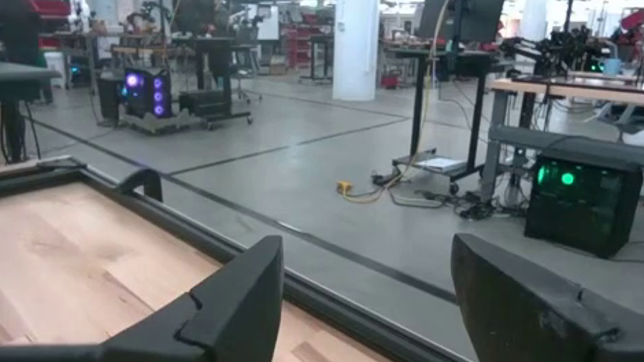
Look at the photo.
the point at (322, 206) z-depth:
296 cm
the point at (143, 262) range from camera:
49 cm
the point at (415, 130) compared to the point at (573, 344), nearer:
The point at (573, 344)
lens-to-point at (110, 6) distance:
508 cm
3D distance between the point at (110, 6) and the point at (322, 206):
390 cm
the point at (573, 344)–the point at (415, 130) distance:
367 cm
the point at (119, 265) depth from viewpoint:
49 cm
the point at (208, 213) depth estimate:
280 cm
